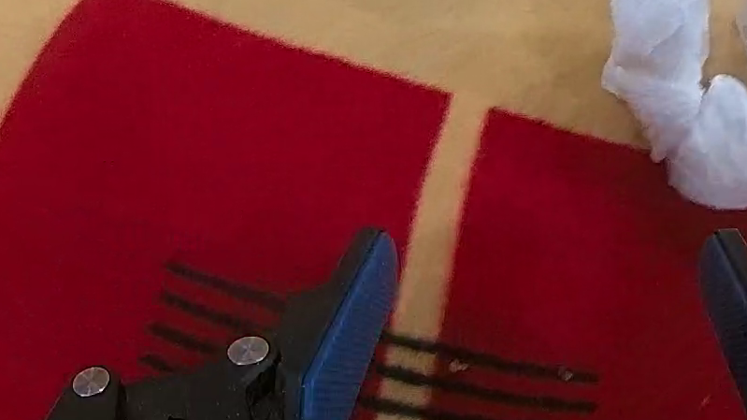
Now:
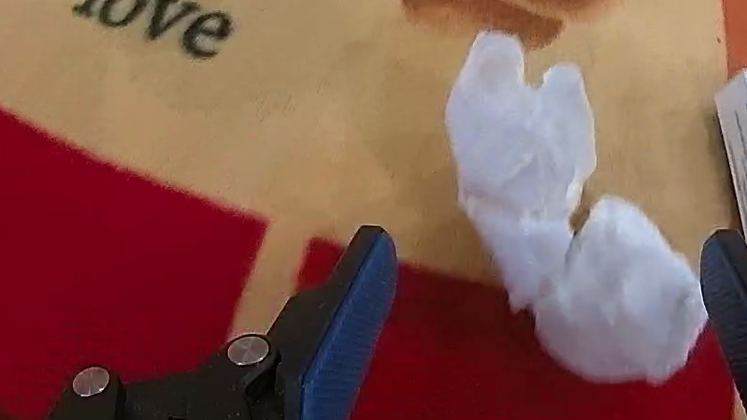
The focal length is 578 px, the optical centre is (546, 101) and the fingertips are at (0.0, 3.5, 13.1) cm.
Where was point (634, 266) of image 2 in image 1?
out of view
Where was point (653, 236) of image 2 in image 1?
out of view
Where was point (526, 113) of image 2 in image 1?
out of view
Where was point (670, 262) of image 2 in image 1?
out of view
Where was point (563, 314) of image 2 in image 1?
[699, 153]
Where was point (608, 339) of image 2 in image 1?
[734, 172]
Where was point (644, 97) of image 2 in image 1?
[729, 20]
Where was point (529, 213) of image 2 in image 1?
[672, 74]
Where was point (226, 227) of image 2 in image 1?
[415, 98]
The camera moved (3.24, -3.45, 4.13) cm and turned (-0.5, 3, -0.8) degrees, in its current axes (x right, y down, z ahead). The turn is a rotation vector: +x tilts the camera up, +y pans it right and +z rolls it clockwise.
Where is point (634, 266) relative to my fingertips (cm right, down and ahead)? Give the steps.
Match in image 1: out of view, so can't triangulate
Estimated depth ≈ 12.8 cm
Right of the camera ≈ 2.0 cm
Down from the camera ≈ 3.8 cm
From the fingertips = (right, down, depth) - fingertips = (2.0, 3.8, 12.8) - (0.0, 3.5, 13.1) = (2.0, 0.3, -0.3) cm
Between the fingers? maybe
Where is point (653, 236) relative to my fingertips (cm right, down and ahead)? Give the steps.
Match in image 1: out of view, so can't triangulate
Estimated depth ≈ 13.9 cm
Right of the camera = (x - centre x) × depth / focal length = (653 - 546) × 13.9 / 578 = 2.6 cm
Down from the camera = (y - centre y) × depth / focal length = (236 - 101) × 13.9 / 578 = 3.2 cm
From the fingertips = (right, down, depth) - fingertips = (2.6, 3.2, 13.9) - (0.0, 3.5, 13.1) = (2.6, -0.3, 0.8) cm
Between the fingers? maybe
